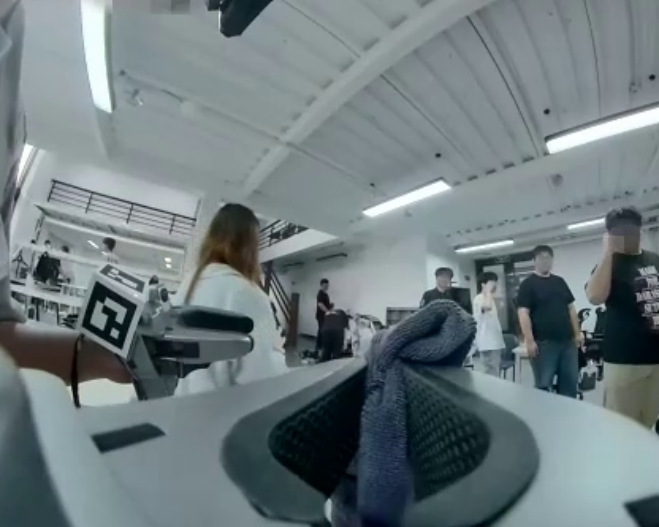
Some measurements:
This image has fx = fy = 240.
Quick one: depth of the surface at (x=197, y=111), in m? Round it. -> 1.99 m
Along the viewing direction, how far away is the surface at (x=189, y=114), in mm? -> 2029 mm
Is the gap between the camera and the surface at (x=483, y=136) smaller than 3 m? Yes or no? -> yes
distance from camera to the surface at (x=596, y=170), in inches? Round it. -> 66 in
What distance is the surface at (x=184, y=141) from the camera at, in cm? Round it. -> 246 cm
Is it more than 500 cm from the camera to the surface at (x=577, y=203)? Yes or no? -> no
